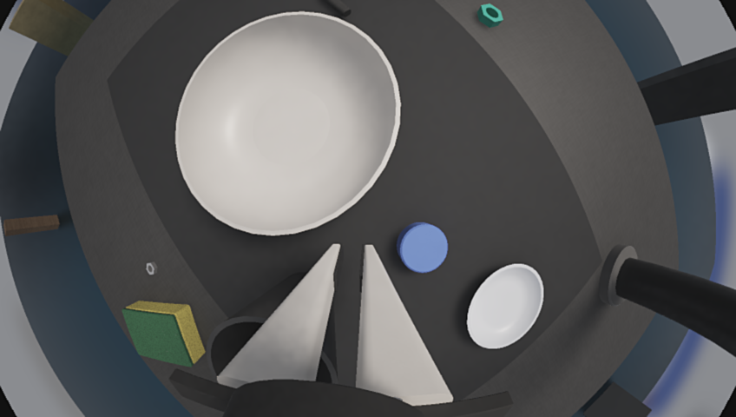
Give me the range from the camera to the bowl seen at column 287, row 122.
roughly 20.8 centimeters
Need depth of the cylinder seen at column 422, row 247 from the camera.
roughly 20.1 centimeters
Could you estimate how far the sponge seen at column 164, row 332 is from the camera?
roughly 18.2 centimeters
